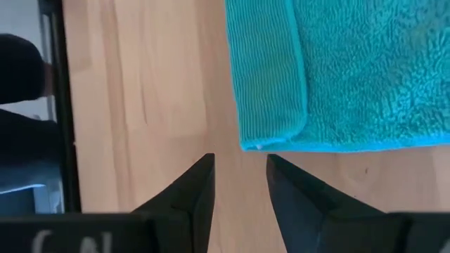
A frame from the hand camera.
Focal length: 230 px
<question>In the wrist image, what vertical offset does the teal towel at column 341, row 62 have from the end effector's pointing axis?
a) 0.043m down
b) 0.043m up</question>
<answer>b) 0.043m up</answer>
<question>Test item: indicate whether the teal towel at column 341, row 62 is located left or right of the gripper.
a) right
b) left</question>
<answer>a) right</answer>
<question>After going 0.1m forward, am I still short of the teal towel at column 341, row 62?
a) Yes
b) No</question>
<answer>b) No</answer>
